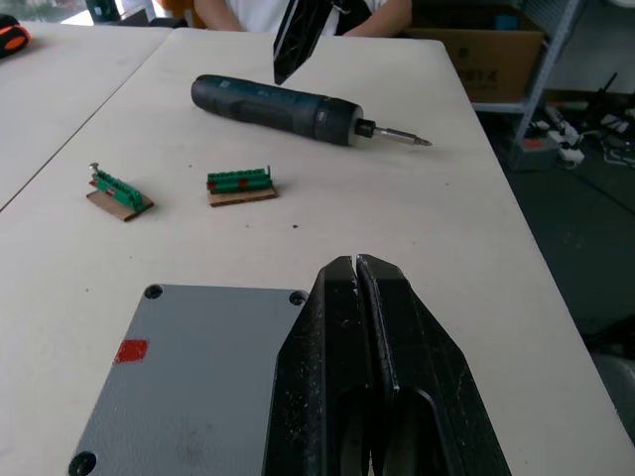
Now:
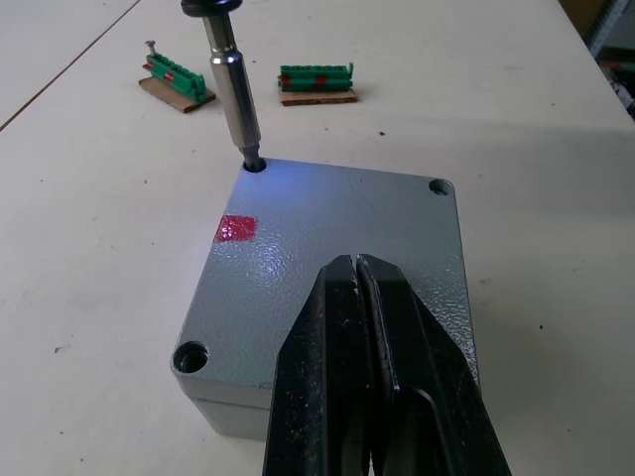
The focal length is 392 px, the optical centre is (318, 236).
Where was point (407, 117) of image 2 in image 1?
[318, 208]
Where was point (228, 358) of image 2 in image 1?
[111, 463]
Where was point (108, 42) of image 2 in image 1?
[62, 158]
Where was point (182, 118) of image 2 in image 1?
[122, 226]
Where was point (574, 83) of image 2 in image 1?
[469, 161]
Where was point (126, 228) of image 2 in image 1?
[66, 337]
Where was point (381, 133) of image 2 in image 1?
[294, 226]
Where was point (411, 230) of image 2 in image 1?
[270, 337]
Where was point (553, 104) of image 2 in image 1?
[448, 183]
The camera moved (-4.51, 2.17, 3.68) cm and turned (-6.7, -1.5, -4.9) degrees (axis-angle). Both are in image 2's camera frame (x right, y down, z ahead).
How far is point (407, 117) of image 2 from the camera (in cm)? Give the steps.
Match in image 1: (318, 208)
Lens distortion: small
Without the rotation = (318, 208) rotated by (6.7, 1.5, 4.9) degrees = (333, 162)
Disparity in x = 333 − 407 = -74 px
Pixels from centre = 333 − 318 = 15 px
Depth = (focal length × move right − pixels from centre × move ahead) / disparity = (392 × (-4.51) − 15 × 3.68) / (-74) = (-1767.92 − 55.2) / (-74) = -1823.12 / (-74) = 24.6 cm
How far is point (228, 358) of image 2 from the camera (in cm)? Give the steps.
Match in image 1: (111, 463)
Lens distortion: small
Without the rotation = (111, 463) rotated by (6.7, 1.5, 4.9) degrees = (119, 387)
Disparity in x = 119 − 228 = -109 px
Pixels from centre = 119 − 318 = -199 px
Depth = (focal length × move right − pixels from centre × move ahead) / disparity = (392 × (-4.51) − (-199) × 3.68) / (-109) = (-1767.92 − (-732.32)) / (-109) = -1035.6 / (-109) = 9.5 cm
